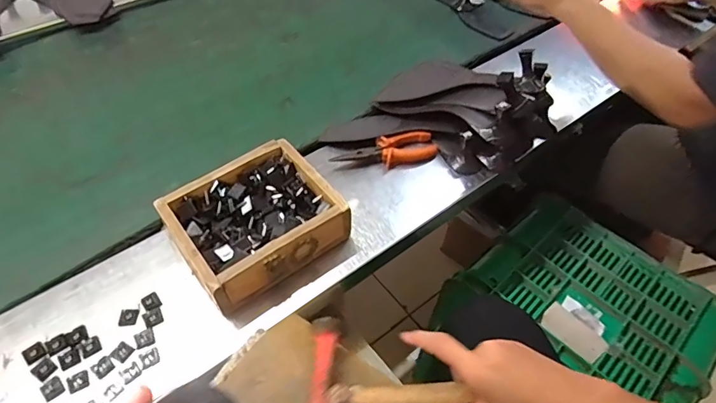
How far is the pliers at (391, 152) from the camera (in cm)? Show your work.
Edge pixels: (329, 161), (432, 140)
True span parallel to the image plane: about 14.9 cm
Span in pixels = sqrt((432 - 329)^2 + (161 - 140)^2) = 105 px
Focal length: about 450 px
Distance = focal length * true span / span in pixels = 450 * 14.9 / 105 = 63.9 cm
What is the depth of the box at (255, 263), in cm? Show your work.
Edge pixels: (185, 262), (322, 176)
True span parallel to the image plane: about 19.6 cm
Span in pixels = sqrt((322 - 185)^2 + (262 - 176)^2) = 162 px
Distance = focal length * true span / span in pixels = 450 * 19.6 / 162 = 54.4 cm
